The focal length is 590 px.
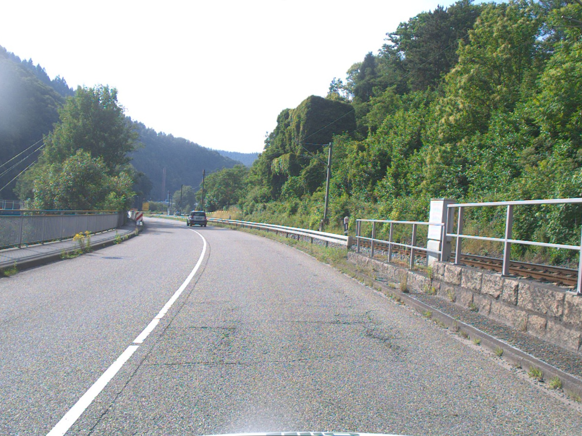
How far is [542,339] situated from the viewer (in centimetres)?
706

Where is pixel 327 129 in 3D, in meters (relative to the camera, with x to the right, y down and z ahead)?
(4.85, -11.00, 76.91)

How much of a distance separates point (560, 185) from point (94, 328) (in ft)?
54.8

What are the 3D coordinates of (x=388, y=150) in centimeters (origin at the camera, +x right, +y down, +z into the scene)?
(788, -521, 4766)

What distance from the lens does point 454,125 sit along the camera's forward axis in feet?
120

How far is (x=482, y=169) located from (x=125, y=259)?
2102 centimetres

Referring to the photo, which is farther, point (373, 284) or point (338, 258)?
point (338, 258)

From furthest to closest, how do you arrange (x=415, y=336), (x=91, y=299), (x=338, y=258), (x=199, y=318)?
(x=338, y=258) > (x=91, y=299) > (x=199, y=318) > (x=415, y=336)

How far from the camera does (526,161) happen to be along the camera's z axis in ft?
93.2

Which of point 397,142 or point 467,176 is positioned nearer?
point 467,176

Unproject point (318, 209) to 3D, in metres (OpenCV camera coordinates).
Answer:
(2.61, -0.73, 55.35)

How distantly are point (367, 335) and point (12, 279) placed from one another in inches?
359

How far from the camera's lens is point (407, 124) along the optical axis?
149ft

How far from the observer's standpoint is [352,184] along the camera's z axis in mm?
54855

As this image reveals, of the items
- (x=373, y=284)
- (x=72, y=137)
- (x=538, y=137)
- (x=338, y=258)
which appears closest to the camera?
(x=373, y=284)

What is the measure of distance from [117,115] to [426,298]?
207ft

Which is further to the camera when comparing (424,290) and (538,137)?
(538,137)

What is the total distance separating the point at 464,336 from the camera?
25.5 ft

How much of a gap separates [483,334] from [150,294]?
21.1 ft

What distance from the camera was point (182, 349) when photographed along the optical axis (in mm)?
6752

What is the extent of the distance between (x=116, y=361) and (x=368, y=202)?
4376 centimetres

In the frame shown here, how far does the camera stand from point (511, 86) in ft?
124

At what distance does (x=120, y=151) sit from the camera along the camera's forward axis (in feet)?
219
